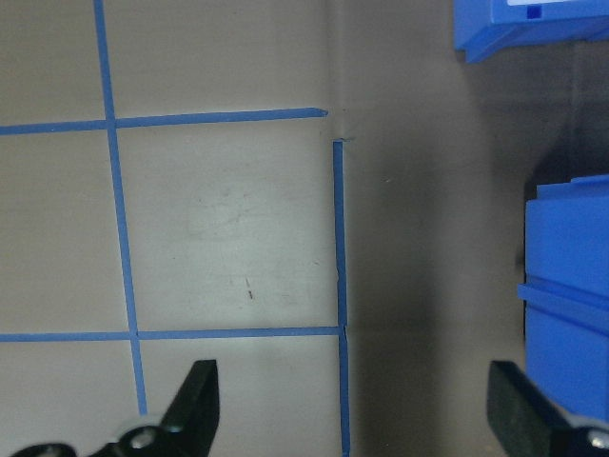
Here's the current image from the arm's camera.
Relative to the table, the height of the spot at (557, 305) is 10.9 centimeters.
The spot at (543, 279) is 7.2 centimeters above the table.
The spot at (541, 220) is 6.6 centimeters above the table.
